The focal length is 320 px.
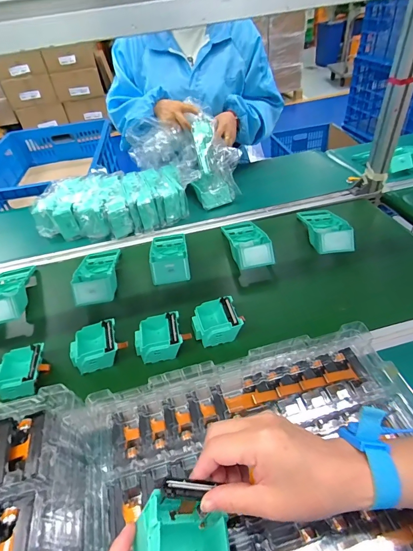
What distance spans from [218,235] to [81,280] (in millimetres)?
348

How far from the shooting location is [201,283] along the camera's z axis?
71.2 centimetres

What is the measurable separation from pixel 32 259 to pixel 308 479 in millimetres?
804

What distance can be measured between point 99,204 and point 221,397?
58.8 cm

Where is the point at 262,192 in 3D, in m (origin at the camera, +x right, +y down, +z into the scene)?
(0.204, -0.300, 1.166)

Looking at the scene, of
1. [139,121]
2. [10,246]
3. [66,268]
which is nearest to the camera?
[66,268]

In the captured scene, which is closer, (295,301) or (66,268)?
(295,301)

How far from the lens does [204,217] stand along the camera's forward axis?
918 millimetres

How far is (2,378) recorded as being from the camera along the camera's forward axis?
1.651ft

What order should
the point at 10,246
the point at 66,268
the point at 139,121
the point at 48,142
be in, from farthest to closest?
the point at 48,142 → the point at 10,246 → the point at 139,121 → the point at 66,268

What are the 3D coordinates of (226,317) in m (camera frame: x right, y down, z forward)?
(0.037, 0.076, 0.571)

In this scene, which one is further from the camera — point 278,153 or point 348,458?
point 278,153

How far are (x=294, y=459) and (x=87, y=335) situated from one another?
439 mm

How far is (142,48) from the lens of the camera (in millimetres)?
944

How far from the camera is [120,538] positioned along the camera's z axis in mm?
246

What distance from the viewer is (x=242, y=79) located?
974 millimetres

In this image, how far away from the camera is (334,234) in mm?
705

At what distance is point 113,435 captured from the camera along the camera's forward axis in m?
0.386

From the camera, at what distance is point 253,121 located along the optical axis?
0.990 m

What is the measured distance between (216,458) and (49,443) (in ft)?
0.635

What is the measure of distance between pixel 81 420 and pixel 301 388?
278mm

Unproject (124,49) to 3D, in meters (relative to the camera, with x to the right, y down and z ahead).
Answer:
(-0.242, -0.668, 0.968)
